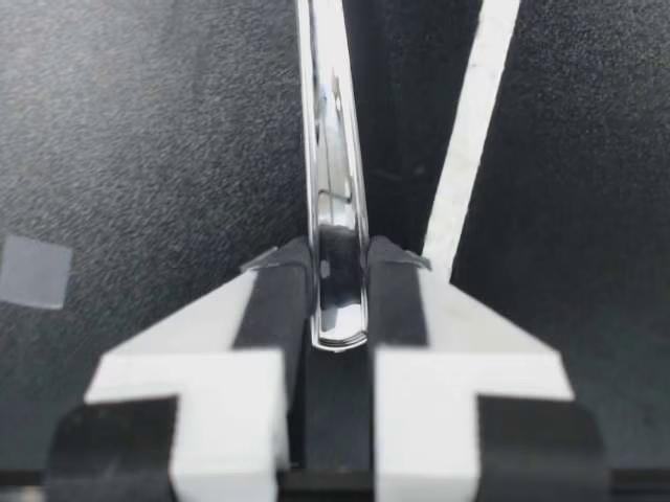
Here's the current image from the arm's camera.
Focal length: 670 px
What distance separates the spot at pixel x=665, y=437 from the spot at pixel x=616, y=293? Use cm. 4.2 centimetres
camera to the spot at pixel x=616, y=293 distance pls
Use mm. 178 millimetres
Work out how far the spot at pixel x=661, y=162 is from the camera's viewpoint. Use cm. 17.4 centimetres
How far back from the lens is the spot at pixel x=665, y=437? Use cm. 18.1 centimetres
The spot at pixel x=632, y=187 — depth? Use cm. 17.5 centimetres
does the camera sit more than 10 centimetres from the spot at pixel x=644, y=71 Yes
